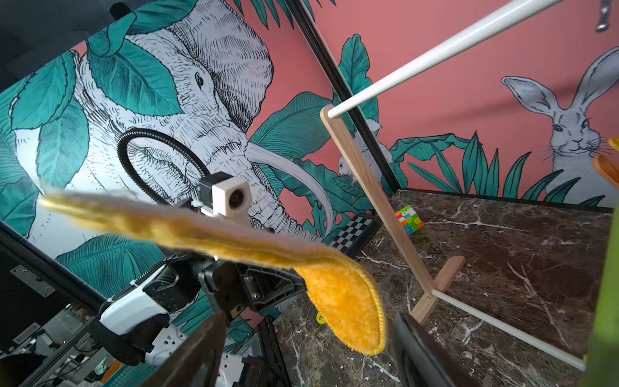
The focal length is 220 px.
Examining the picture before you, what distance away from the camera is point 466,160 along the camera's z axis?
62.3 centimetres

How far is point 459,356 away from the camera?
1.295 feet

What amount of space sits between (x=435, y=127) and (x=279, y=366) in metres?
0.783

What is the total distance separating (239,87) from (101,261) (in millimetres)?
642

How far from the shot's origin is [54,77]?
21.61 inches

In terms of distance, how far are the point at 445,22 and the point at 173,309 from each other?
0.724 m

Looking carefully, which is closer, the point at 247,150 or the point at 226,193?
the point at 226,193

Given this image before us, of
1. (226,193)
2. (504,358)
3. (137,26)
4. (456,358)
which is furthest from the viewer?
(137,26)

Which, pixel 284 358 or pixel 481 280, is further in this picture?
pixel 284 358

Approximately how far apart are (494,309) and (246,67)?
0.865 m

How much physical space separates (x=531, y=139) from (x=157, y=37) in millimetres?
975

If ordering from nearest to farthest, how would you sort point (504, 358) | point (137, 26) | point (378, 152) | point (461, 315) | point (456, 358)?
point (504, 358) → point (456, 358) → point (461, 315) → point (137, 26) → point (378, 152)

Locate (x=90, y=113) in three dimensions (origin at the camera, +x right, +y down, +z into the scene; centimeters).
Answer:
(-58.1, -21.4, 58.1)

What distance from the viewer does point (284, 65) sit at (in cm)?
74.7

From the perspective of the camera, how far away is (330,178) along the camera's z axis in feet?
2.817

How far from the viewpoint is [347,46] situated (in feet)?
2.293

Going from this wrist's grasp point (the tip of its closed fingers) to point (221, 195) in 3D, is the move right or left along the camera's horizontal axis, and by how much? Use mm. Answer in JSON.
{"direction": "left", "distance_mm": 82}

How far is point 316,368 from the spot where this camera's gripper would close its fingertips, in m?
0.571

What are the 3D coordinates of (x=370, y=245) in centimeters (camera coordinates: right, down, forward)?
(22.5, 15.4, 76.3)

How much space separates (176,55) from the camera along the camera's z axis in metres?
0.633

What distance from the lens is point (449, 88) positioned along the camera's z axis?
0.542 metres

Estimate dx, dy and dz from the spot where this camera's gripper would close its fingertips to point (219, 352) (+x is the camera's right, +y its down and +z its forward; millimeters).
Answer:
(-36, 8, -7)

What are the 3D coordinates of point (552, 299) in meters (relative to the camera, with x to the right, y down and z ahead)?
(0.427, 0.162, 0.374)

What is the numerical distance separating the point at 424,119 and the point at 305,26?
19.50 inches

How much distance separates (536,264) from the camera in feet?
1.396

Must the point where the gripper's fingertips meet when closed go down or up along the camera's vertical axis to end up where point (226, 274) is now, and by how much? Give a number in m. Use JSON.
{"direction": "down", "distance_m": 0.021}
